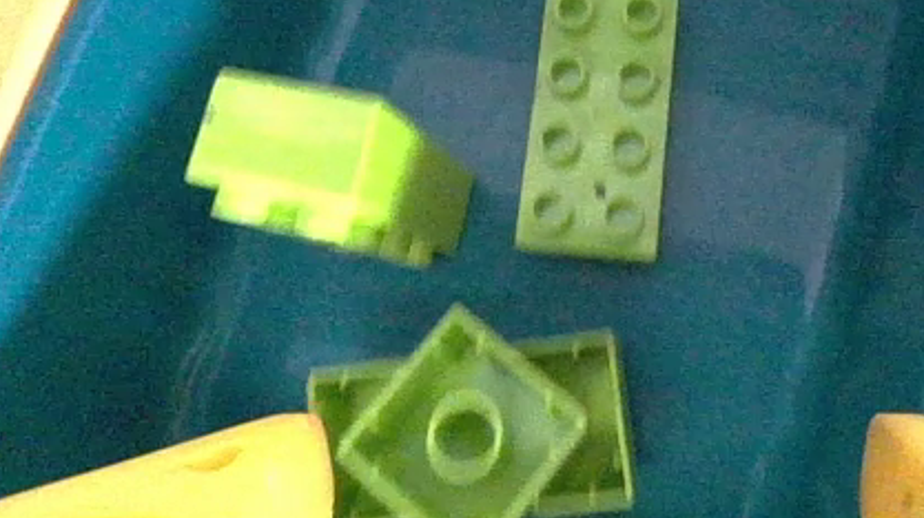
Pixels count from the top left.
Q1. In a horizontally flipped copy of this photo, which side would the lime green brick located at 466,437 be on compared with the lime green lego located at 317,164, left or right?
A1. Left.

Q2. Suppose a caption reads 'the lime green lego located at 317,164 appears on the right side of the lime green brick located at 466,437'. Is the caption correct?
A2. No.

